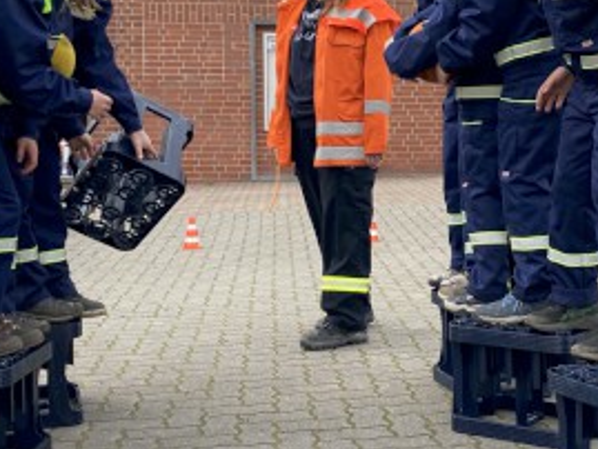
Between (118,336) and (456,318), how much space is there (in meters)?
2.90

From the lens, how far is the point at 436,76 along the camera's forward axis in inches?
219

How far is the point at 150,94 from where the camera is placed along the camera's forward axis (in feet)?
63.5

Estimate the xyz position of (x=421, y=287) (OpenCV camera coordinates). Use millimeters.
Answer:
(932, 481, 9003)

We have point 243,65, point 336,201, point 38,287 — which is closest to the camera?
point 38,287

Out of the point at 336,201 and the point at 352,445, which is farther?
the point at 336,201

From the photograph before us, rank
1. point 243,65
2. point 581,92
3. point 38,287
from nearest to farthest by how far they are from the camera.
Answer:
point 581,92, point 38,287, point 243,65

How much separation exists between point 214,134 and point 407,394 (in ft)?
47.1

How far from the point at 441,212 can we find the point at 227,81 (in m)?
6.06

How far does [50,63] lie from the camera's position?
495 cm

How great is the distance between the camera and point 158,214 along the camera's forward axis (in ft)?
18.0

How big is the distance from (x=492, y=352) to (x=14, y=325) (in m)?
1.91

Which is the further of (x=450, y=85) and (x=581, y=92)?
(x=450, y=85)

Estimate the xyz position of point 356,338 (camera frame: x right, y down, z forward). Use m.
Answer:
(0.33, 0.65, 6.83)

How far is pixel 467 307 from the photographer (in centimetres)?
510

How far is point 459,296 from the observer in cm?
549

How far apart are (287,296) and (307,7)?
2571 millimetres

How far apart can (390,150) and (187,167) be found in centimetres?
335

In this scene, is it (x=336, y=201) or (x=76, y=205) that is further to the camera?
(x=336, y=201)

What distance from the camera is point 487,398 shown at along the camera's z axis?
4.93m

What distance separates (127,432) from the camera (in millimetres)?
5134

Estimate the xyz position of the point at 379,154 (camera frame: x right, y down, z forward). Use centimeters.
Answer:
(44, -39, 650)

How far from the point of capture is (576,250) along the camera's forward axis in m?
4.64
